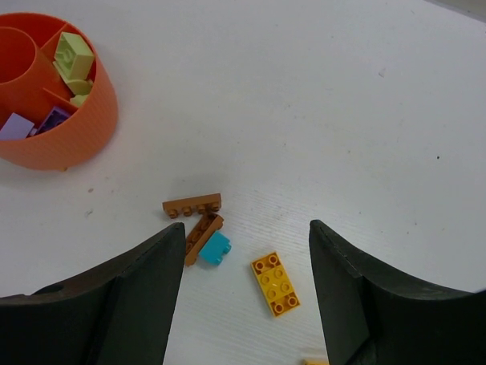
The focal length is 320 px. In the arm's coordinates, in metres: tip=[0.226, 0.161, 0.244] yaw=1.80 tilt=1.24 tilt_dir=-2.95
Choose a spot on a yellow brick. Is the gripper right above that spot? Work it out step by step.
Yellow brick: pixel (275, 284)
Where the gripper would land: (234, 274)
Offset right in the image ~ 0.043 m
Offset up in the image ~ -0.012 m
Image right, in the arm's axes = (cos(yaw), sin(yaw)) = (cos(1.80), sin(1.80)) = (-0.227, 0.974)
Image up, in the arm's axes = (-sin(yaw), cos(yaw)) = (-0.974, -0.227)
Move = offset right * image right + offset up * image up = 0.043 * (-0.227, 0.974) + (-0.012) * (-0.974, -0.227) = (0.002, 0.045) m
Goal = tip + move = (0.226, 0.161) + (0.002, 0.045) = (0.228, 0.206) m
Length of the move = sqrt(0.002**2 + 0.045**2) = 0.045 m
Lined up (within 0.02 m)? 0.045 >= 0.02, so no
